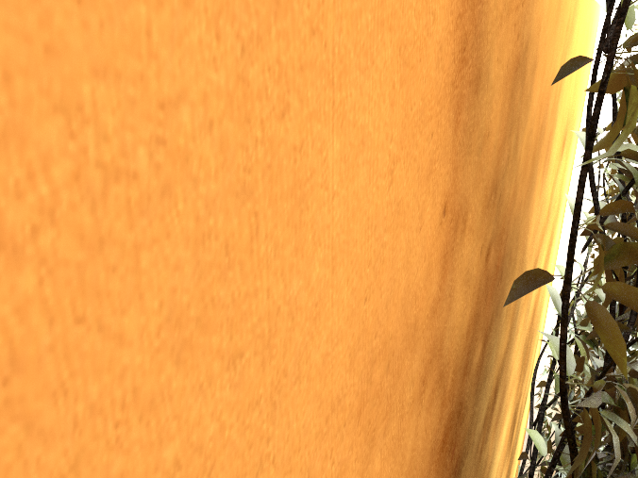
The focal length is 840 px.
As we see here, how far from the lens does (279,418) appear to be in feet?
1.37

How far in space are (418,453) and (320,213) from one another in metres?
0.50

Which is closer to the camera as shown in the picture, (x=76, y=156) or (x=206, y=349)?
(x=76, y=156)

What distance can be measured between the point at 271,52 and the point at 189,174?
0.26 feet

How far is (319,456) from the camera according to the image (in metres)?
0.50

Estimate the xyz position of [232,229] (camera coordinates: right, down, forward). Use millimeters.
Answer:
(-34, -4, 326)

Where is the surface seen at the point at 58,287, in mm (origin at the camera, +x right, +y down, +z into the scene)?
(-71, 13, 222)

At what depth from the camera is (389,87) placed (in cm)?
52

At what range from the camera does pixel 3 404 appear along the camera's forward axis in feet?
0.68

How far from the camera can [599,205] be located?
123 centimetres

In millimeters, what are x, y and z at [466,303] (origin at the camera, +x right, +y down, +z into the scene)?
(177, 77, 1022)

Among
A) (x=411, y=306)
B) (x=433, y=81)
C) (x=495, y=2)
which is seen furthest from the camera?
(x=495, y=2)

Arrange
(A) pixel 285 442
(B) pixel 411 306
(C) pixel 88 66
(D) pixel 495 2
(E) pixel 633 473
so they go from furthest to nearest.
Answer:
(E) pixel 633 473
(D) pixel 495 2
(B) pixel 411 306
(A) pixel 285 442
(C) pixel 88 66

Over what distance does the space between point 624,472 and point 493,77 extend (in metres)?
0.59

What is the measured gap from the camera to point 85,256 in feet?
0.76

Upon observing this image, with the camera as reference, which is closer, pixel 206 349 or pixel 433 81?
pixel 206 349

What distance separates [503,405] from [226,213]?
66.5 inches

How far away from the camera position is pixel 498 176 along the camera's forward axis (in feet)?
3.66

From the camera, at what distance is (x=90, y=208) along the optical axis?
230mm

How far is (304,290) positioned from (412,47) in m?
0.21

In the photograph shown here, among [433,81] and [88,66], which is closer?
[88,66]

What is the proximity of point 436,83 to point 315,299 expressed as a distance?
269 mm

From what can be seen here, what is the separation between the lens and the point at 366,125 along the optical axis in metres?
0.48
